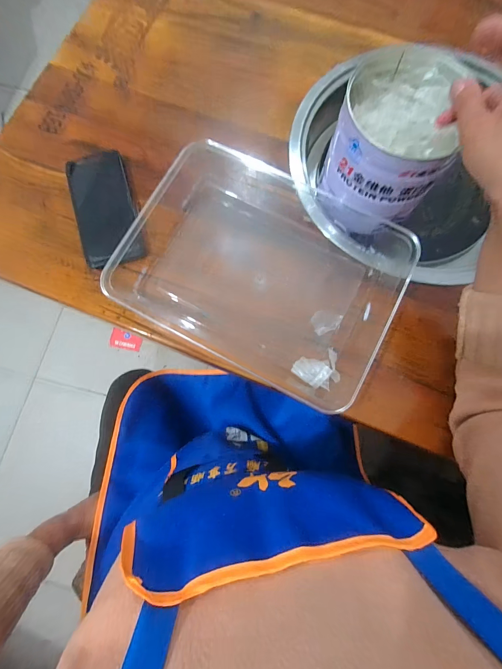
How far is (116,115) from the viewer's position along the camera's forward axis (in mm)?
468

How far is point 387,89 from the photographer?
0.338 metres

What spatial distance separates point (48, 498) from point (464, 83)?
1611mm

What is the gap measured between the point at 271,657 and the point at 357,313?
32.5 cm

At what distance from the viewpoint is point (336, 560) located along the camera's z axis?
20.3 cm

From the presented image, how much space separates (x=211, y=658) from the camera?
0.163 meters

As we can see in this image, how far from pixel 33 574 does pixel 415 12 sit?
38.16 inches

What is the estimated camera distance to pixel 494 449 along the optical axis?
11.13 inches

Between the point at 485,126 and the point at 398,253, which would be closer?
the point at 485,126

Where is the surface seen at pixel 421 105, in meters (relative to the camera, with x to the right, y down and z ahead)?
(0.186, -0.251, 0.335)

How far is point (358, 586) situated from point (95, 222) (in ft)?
1.563

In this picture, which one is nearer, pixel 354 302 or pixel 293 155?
pixel 354 302

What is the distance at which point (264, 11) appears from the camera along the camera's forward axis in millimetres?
499

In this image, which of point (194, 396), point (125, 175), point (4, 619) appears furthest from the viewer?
point (194, 396)

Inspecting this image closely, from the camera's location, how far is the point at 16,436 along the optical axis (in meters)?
1.142

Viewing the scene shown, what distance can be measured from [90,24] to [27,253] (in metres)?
0.411

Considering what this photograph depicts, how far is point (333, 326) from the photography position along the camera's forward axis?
15.11 inches

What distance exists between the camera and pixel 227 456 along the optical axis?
0.463 meters

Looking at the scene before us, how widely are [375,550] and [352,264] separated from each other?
1.027 ft

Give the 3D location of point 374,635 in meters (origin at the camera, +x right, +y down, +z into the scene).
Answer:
(0.066, 0.161, 0.164)

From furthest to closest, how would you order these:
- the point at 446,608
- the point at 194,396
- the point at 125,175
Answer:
the point at 194,396 → the point at 125,175 → the point at 446,608

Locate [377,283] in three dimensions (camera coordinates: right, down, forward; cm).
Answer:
(16.2, -6.6, 39.3)

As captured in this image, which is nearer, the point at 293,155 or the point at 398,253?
the point at 398,253
